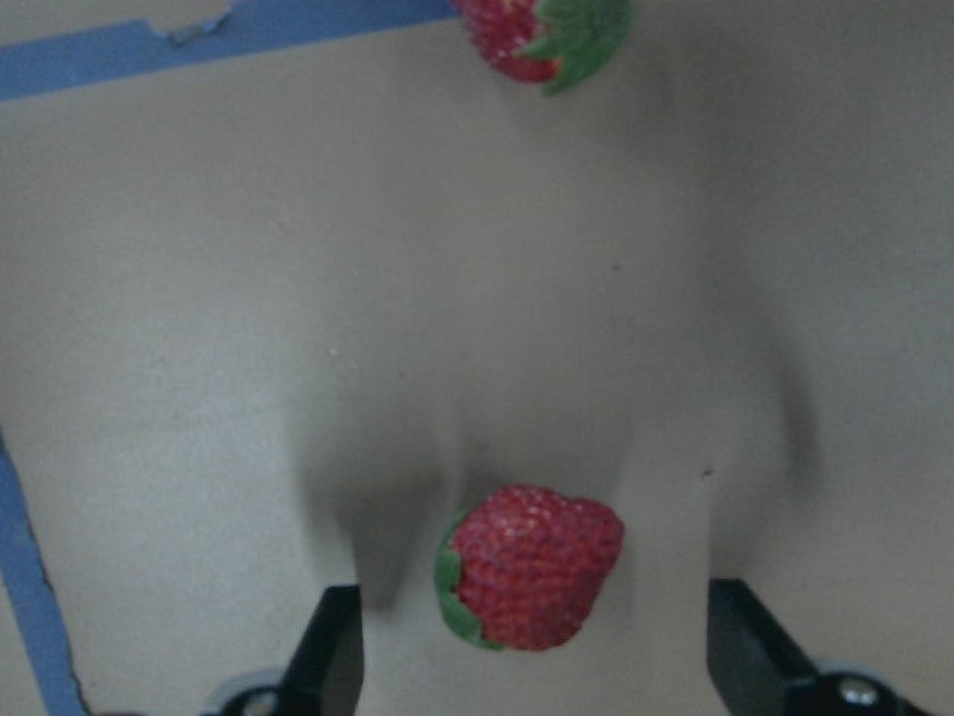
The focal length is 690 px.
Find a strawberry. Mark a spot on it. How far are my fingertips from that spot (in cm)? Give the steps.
Where the fingertips would meet: pixel (531, 609), depth ≈ 16.0 cm
Strawberry: pixel (525, 560), depth ≈ 12.8 cm
Forward = object depth - fingertip depth = 12.8 - 16.0 = -3.2 cm
Right of the fingertips ≈ -0.4 cm
Down from the fingertips ≈ -2.1 cm
Distance = √(forward² + right² + down²) = √((-3.2)² + (-0.4)² + (-2.1)²) = 3.8 cm
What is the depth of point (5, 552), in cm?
15.0
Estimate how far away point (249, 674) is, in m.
0.158
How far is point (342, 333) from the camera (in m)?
0.147
